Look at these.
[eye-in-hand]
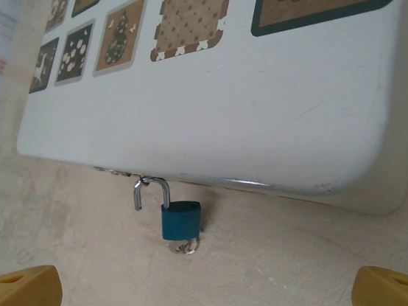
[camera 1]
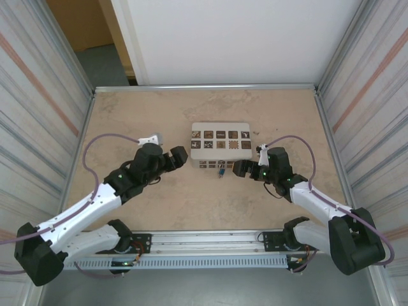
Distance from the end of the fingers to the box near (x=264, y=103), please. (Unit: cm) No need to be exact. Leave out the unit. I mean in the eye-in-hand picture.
6
